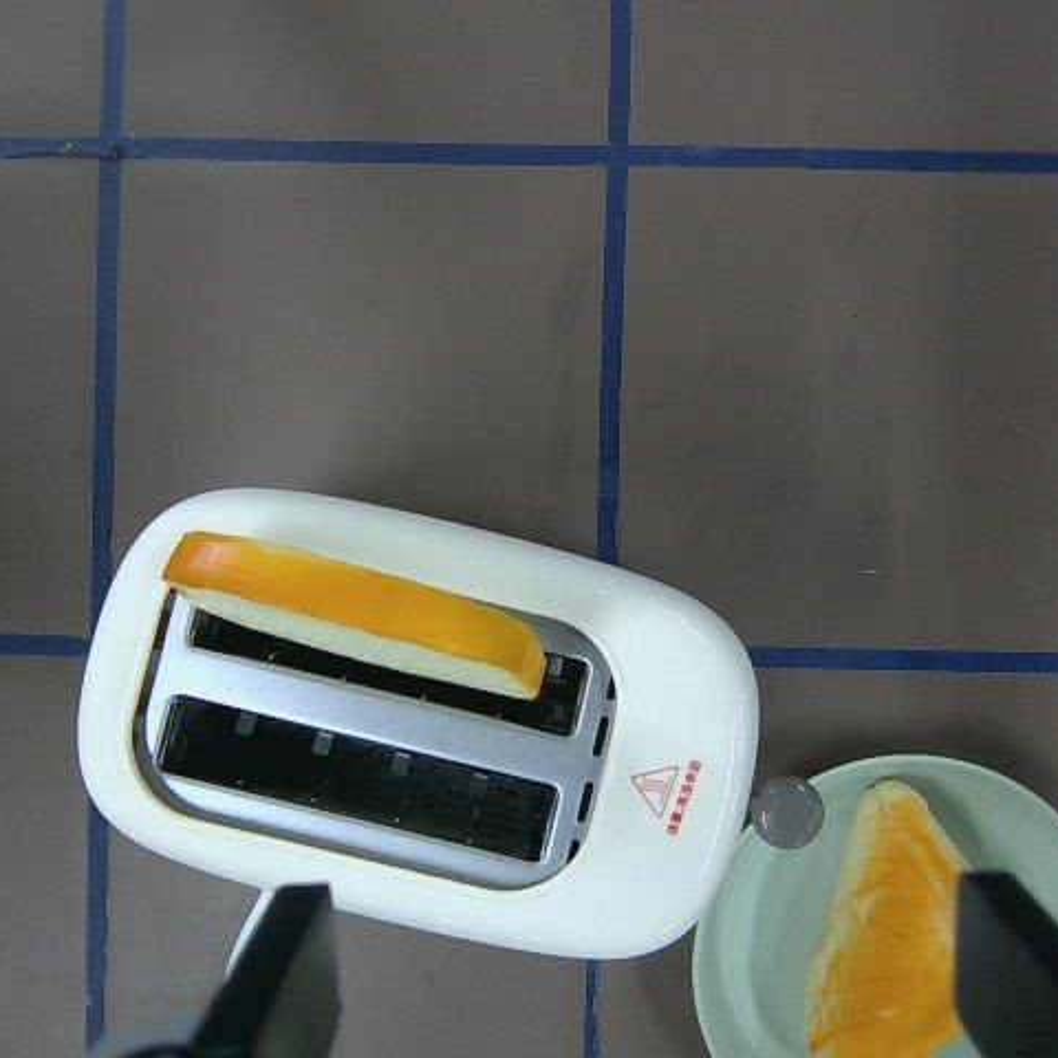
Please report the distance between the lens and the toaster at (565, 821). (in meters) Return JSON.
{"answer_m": 0.335}

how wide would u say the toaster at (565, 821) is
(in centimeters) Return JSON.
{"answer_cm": 13.1}

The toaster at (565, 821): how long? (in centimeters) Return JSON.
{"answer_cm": 22.2}

